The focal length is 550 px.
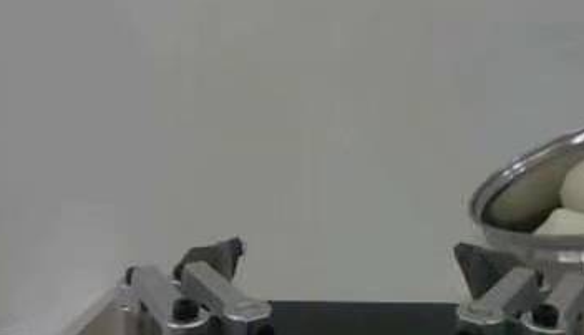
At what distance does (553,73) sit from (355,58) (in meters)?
0.259

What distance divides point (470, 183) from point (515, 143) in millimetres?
79

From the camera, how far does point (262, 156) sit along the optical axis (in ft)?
2.471

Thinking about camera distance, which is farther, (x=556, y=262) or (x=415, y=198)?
(x=415, y=198)

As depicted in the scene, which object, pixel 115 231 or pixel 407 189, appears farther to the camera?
pixel 115 231

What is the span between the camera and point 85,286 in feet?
2.655

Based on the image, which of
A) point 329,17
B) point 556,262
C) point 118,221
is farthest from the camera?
point 118,221

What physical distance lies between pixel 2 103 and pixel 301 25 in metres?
0.438

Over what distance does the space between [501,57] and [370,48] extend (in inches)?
6.79

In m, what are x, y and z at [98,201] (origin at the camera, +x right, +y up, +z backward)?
(-0.270, -0.046, -0.792)

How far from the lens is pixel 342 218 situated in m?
0.748

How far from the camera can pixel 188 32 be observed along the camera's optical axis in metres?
0.746

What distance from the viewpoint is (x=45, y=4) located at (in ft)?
2.515

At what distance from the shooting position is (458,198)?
724mm

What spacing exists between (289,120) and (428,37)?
21.6cm

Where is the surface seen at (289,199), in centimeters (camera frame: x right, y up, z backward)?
(-0.2, -4.3, -75.5)

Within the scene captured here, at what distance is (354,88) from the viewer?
0.725m

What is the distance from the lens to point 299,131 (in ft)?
2.436

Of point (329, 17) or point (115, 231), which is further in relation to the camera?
point (115, 231)

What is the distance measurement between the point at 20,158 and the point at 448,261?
61.4cm

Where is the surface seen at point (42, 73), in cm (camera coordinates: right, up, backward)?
(-34.9, 13.2, -78.0)

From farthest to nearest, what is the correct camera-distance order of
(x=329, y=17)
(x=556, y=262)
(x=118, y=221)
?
(x=118, y=221)
(x=329, y=17)
(x=556, y=262)

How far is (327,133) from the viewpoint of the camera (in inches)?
29.04
